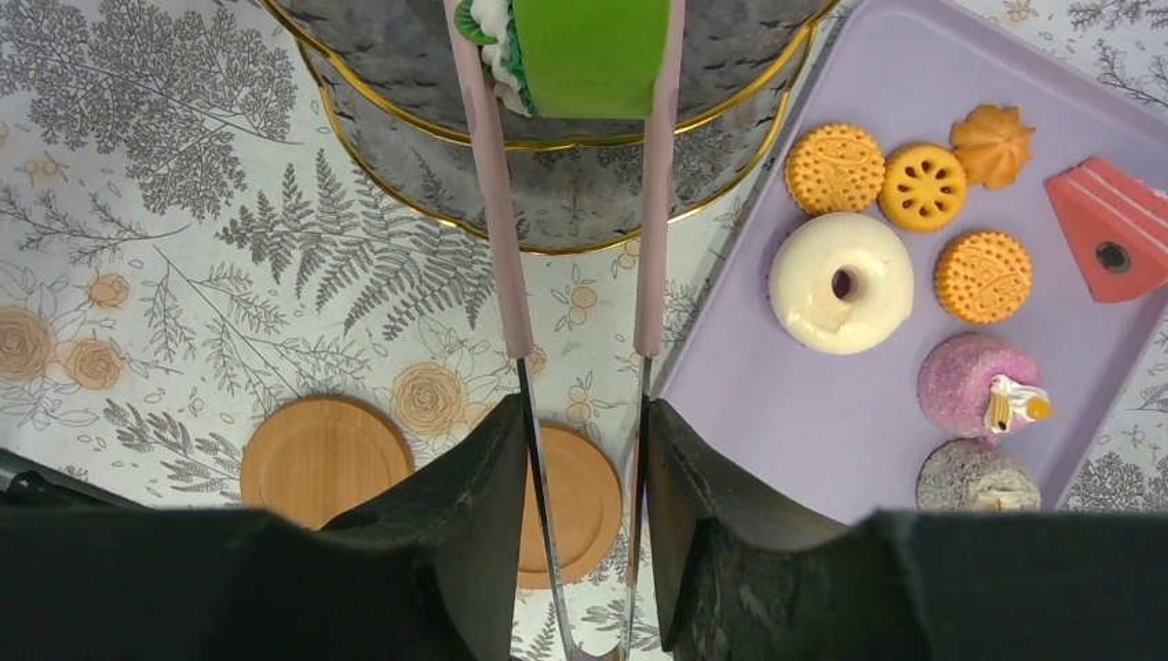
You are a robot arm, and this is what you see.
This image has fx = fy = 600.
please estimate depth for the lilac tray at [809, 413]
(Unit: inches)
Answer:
about 12.5 in
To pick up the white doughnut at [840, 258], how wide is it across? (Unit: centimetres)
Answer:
about 6.8 cm
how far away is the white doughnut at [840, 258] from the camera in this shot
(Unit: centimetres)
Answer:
about 28.1 cm
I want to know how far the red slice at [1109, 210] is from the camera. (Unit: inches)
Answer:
about 11.6 in
